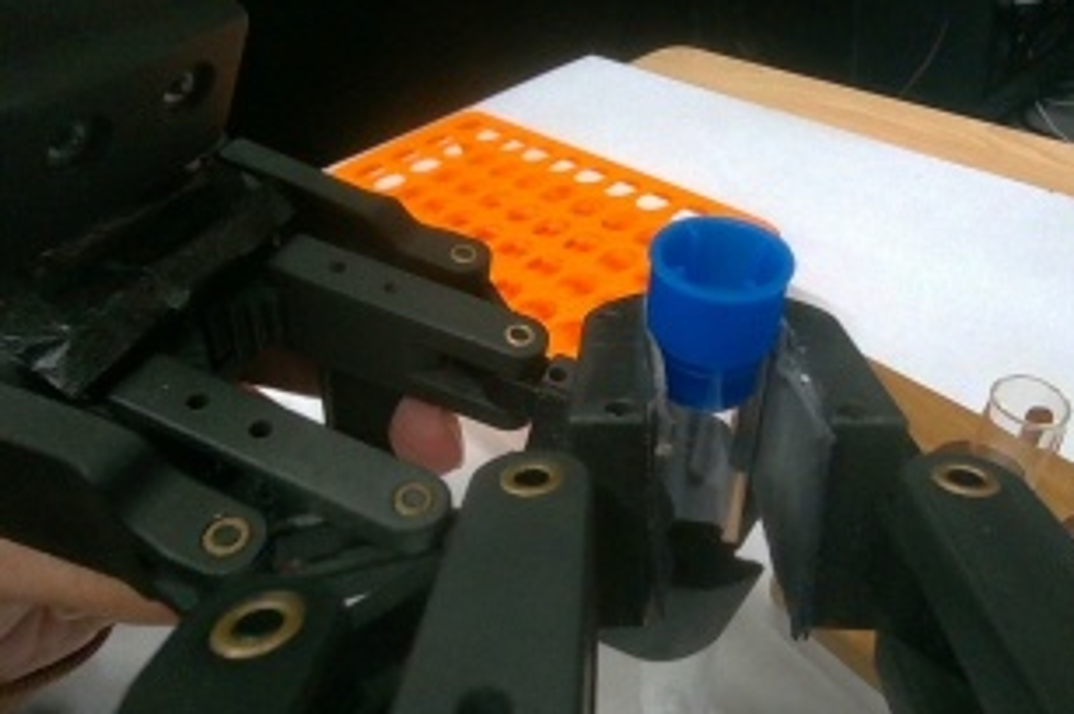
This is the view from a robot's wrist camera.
Operator: how wide the blue cap is?
Robot: 0.5in
Operator: In the real world, how long is the blue cap?
Robot: 0.8in
